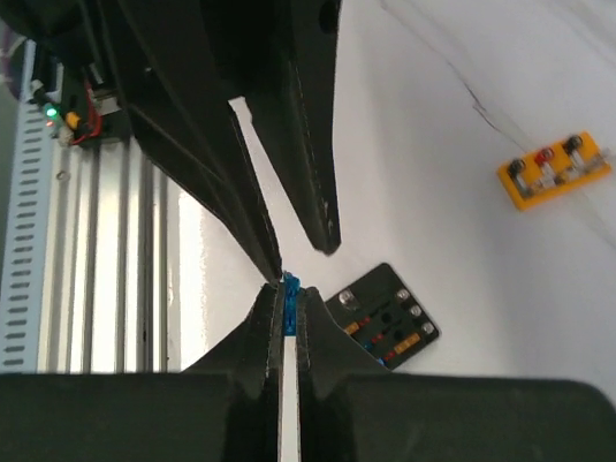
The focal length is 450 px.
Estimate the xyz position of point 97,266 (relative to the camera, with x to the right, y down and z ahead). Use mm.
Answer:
(-184, 31, 389)

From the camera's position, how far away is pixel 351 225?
1.220 feet

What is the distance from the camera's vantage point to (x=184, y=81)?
0.385ft

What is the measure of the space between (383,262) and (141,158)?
240mm

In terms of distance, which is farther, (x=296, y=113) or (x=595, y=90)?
(x=595, y=90)

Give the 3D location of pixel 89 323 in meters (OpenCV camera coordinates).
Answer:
(-0.184, 0.078, 0.374)

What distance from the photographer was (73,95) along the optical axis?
0.423 m

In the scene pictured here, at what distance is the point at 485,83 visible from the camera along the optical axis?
39.5 cm

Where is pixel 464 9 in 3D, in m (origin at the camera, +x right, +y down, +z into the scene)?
(0.144, -0.203, 0.420)

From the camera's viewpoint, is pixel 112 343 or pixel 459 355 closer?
pixel 459 355

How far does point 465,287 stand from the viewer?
0.347 meters

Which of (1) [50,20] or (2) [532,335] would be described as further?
(1) [50,20]

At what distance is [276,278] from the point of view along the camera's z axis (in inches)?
5.92

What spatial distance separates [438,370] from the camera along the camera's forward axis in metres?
0.333

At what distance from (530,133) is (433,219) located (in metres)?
0.111

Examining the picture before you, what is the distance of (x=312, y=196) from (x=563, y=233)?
277 millimetres

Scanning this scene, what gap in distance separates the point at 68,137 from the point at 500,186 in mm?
377

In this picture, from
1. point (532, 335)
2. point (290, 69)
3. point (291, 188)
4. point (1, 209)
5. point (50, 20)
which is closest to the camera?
point (290, 69)

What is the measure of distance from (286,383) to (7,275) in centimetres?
38.7

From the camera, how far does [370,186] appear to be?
38.0cm

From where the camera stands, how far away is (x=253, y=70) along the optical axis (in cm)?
15.8

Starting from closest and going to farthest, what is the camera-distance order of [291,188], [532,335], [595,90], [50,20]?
[291,188] → [532,335] → [50,20] → [595,90]

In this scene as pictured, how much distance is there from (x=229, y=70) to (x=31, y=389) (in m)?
0.148
